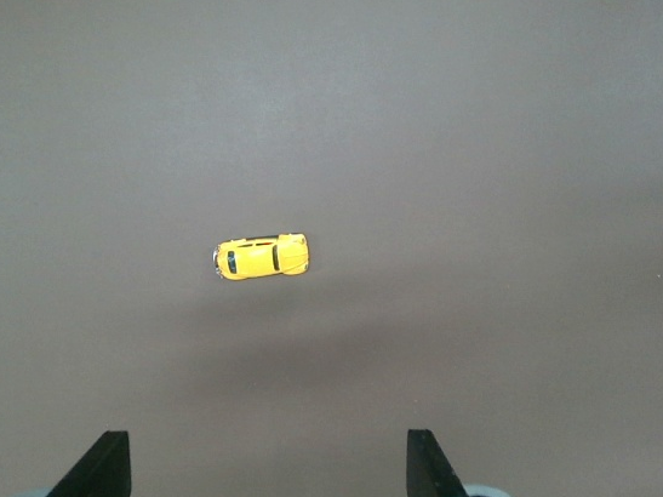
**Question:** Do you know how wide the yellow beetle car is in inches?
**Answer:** Best guess: 1.8 inches.

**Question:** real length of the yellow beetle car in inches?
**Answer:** Around 4.2 inches, longest side.

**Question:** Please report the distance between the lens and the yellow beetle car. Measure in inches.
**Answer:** Somewhere near 20.7 inches.

